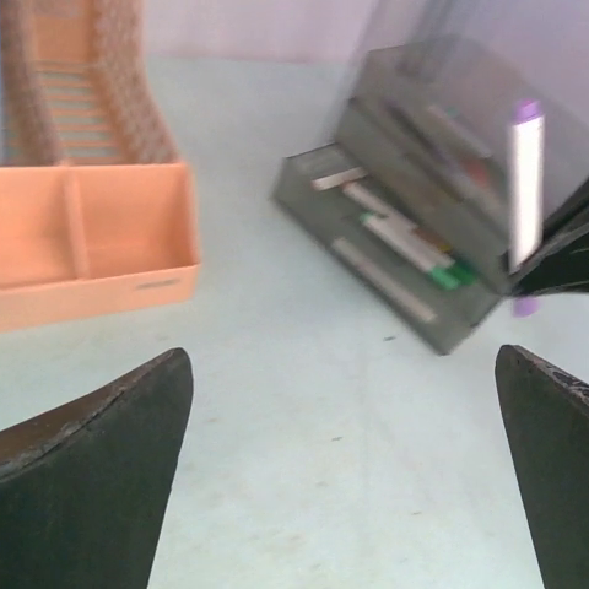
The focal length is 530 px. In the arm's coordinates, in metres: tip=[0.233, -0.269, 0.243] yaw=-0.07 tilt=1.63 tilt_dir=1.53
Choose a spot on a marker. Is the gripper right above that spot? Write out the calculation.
Marker: pixel (400, 239)
Spot straight below the gripper: (192, 582)
Error right in the picture ≈ 0.148 m
Error up in the picture ≈ 0.341 m
Picture right, in the arm's axes = (cos(yaw), sin(yaw)) = (cos(-0.07), sin(-0.07)) = (0.998, -0.070)
Picture up, in the arm's axes = (-sin(yaw), cos(yaw)) = (0.070, 0.998)
Move = error right × picture right + error up × picture up = 0.148 × (0.998, -0.070) + 0.341 × (0.070, 0.998) = (0.172, 0.330) m
New position = tip + move = (0.233, -0.269) + (0.172, 0.330) = (0.405, 0.061) m
Distance to move = √(0.172² + 0.330²) = 0.372 m
Lined up (within 0.02 m)? 0.372 ≥ 0.02, so no
